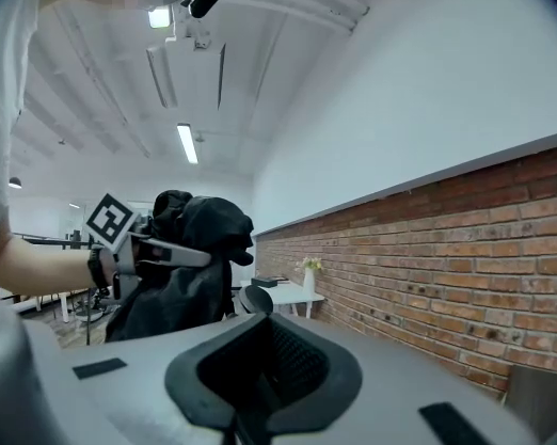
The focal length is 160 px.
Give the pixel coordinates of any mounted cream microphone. mounted cream microphone not visible
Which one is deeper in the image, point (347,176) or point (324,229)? point (324,229)
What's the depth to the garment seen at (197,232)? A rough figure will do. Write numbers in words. twenty-two centimetres
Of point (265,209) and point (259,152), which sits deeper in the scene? point (259,152)
